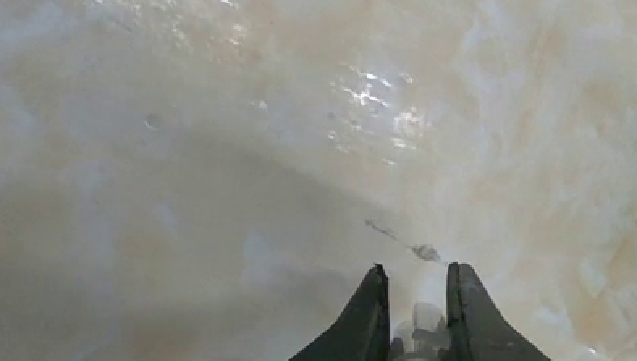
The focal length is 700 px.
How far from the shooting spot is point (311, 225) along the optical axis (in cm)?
16.1

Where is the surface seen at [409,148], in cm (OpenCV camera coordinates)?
(2.2, -0.8, 16.8)

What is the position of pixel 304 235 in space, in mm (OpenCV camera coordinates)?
(-3, 12, 160)

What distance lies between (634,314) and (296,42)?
0.422 feet

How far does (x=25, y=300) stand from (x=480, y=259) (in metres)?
0.10

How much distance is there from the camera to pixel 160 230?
0.490 feet

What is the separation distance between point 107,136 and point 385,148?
6.1 cm

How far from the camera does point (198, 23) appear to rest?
149 mm

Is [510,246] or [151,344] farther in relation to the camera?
[510,246]

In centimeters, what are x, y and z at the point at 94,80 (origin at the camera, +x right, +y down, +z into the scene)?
(-4.3, -1.9, 14.3)

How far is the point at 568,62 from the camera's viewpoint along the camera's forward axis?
0.18 metres

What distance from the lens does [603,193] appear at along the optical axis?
191 millimetres

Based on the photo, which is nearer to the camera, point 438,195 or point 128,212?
point 128,212

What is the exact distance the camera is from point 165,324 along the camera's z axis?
0.495ft

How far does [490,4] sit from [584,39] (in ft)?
0.10

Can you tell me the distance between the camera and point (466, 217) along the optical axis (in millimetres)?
175

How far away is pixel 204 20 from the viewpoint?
0.490 feet

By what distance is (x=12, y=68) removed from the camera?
0.14 m

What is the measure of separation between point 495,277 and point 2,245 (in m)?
0.11

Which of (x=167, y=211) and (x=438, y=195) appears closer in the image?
(x=167, y=211)

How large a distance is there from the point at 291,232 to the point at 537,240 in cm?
7.0
